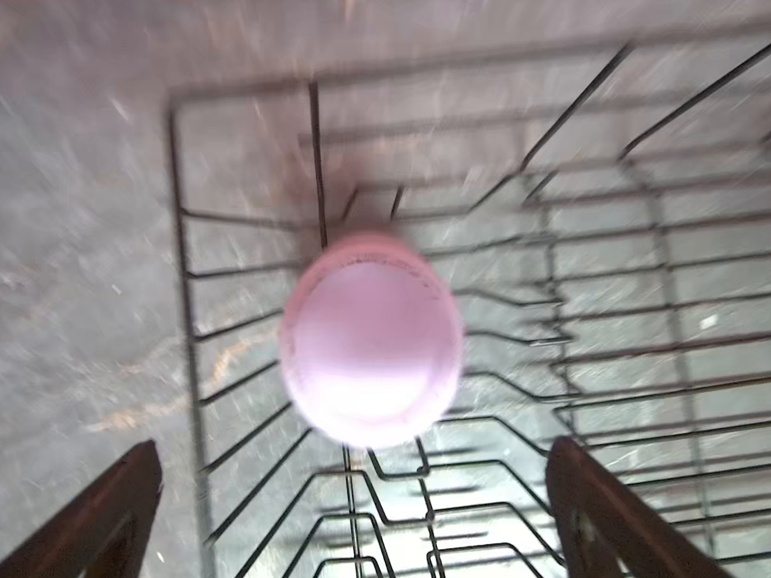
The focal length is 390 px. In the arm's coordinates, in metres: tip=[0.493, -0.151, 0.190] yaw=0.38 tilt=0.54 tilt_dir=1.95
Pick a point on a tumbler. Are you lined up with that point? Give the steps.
Tumbler: pixel (370, 350)
Where the gripper would land: (352, 411)
Gap right in the picture ≈ 0.006 m
Gap up in the picture ≈ 0.018 m
Picture right, in the arm's axes = (cos(yaw), sin(yaw)) = (cos(0.38), sin(0.38)) = (0.929, 0.371)
Picture up, in the arm's axes = (-sin(yaw), cos(yaw)) = (-0.371, 0.929)
Move = gap right · picture right + gap up · picture up = 0.006 · (0.929, 0.371) + 0.018 · (-0.371, 0.929) = (-0.001, 0.019) m
Goal = tip + move = (0.493, -0.151) + (-0.001, 0.019) = (0.492, -0.132) m
Length of the move = √((-0.001)² + 0.019²) = 0.019 m
Lined up (within 0.02 m)? 0.019 < 0.02, so yes
